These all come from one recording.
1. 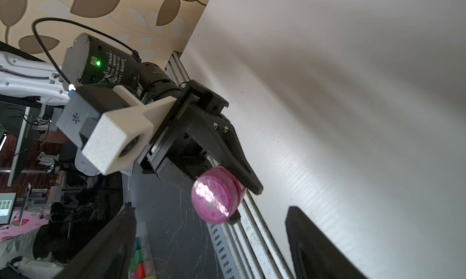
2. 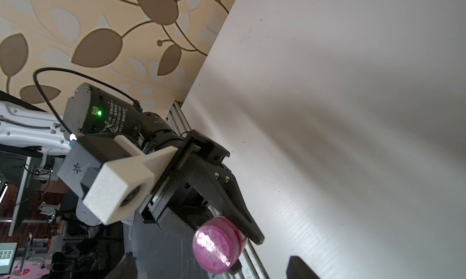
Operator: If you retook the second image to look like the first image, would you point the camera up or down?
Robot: Down.
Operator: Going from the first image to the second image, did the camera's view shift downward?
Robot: No.
